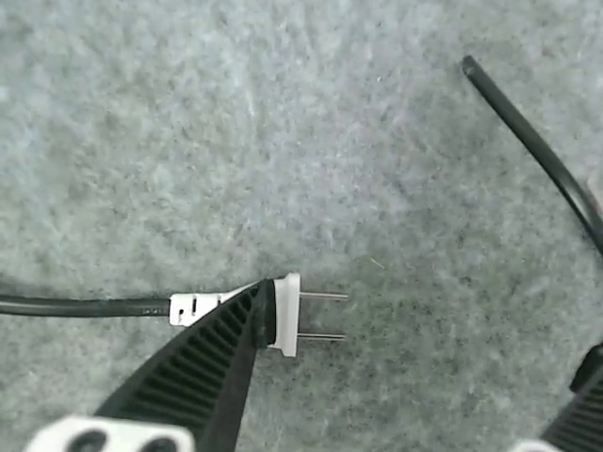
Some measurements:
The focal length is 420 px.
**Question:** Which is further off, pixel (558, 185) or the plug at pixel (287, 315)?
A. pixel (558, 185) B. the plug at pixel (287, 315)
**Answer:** A

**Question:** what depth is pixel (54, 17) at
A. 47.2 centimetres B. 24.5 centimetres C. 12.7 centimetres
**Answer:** C

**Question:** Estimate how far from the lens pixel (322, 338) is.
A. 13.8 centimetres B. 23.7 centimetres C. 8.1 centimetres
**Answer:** A

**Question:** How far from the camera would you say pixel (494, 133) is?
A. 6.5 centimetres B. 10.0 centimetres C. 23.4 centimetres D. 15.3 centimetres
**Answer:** D

